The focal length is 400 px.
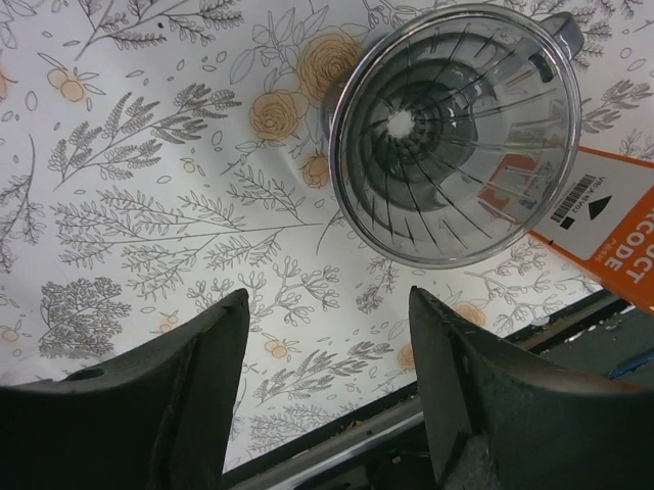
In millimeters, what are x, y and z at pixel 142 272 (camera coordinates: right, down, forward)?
(-120, 16, 250)

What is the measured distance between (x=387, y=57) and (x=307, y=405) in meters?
0.260

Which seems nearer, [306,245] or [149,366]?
[149,366]

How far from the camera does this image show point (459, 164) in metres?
0.216

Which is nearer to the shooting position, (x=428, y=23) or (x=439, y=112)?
(x=428, y=23)

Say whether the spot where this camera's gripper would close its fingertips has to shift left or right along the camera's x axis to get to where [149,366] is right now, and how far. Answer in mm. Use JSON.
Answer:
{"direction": "left", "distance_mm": 34}

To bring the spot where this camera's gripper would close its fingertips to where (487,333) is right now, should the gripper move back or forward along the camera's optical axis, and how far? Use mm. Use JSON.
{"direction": "back", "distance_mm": 46}

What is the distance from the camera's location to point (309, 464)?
1.116 feet

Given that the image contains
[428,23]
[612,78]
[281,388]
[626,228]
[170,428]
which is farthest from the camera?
[281,388]

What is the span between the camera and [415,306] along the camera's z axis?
0.454 ft

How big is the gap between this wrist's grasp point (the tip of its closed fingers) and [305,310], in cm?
13.3

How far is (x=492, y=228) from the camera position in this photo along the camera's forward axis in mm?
188

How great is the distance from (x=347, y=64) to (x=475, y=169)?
0.295 ft

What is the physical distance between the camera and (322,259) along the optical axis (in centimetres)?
26.4

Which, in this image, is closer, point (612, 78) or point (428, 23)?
point (428, 23)

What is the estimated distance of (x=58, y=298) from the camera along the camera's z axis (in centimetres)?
25.0

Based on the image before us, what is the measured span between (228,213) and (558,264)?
237 millimetres

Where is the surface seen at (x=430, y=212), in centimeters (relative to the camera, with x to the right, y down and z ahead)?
(4.9, -1.7, 20.2)

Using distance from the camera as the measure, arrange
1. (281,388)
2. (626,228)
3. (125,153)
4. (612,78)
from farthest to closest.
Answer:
(281,388)
(612,78)
(125,153)
(626,228)

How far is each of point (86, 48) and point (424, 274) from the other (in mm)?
237

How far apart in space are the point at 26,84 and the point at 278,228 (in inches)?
5.89

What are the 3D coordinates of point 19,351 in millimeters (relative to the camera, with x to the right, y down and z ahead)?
(-206, 70, 261)

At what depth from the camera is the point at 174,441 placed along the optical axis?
0.078 meters

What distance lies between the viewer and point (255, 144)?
9.01 inches

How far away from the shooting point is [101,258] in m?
0.243

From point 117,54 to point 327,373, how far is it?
0.798ft

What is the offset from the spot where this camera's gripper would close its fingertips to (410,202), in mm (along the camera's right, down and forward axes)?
(41, -42, 56)
